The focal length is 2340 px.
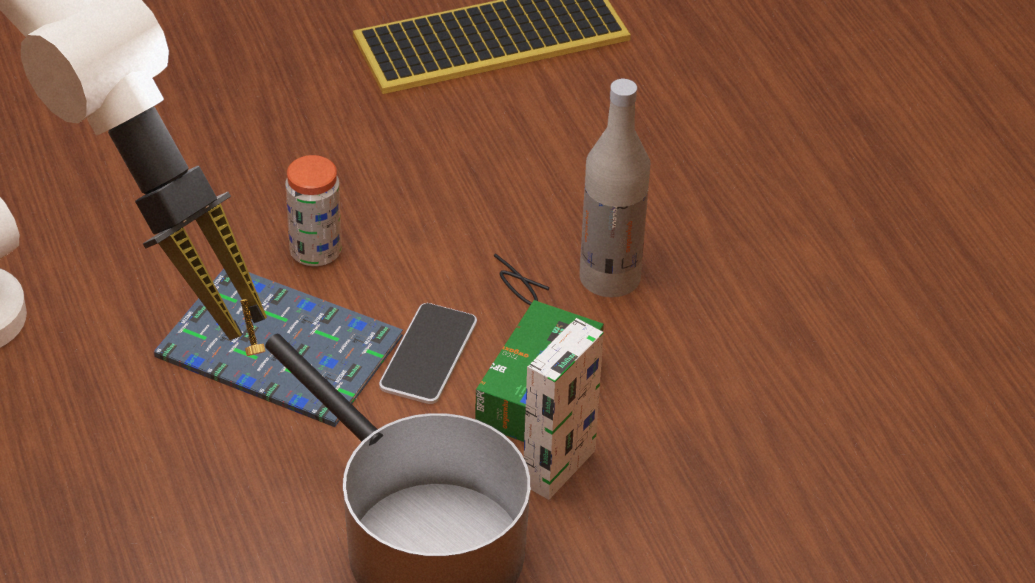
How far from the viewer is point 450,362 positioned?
109.22 inches

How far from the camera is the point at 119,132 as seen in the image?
2288 millimetres

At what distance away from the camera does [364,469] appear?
2.562 meters

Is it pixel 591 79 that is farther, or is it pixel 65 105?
pixel 591 79

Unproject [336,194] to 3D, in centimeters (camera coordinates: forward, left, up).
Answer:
(283.2, 21.8, 11.7)

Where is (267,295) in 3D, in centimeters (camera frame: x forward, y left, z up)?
(284.4, 30.4, -0.5)

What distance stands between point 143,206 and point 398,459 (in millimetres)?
463

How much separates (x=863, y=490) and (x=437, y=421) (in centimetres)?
49.5

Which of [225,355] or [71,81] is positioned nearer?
[71,81]

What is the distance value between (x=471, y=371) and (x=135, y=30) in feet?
2.259

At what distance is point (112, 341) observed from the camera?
279.6cm

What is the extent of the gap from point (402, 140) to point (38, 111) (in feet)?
1.586

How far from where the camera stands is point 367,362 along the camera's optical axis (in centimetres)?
276.8

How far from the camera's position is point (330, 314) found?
2.824 m

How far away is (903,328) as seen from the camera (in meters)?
2.844

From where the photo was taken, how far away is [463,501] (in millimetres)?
2627

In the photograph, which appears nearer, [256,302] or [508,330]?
[256,302]
